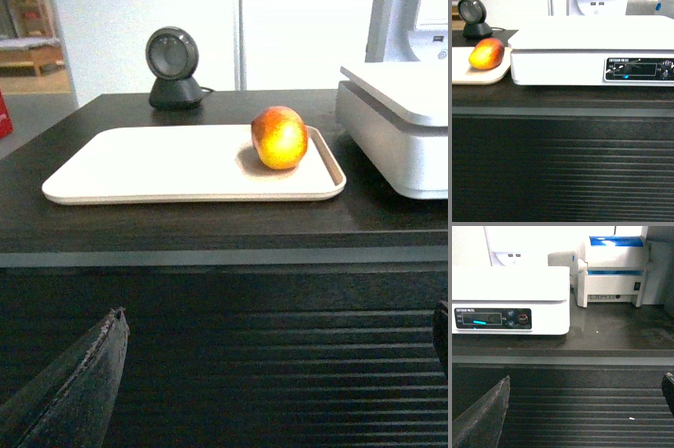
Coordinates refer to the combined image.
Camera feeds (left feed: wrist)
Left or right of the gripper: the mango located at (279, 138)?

Right

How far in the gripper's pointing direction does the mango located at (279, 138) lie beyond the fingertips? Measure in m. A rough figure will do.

0.32 m

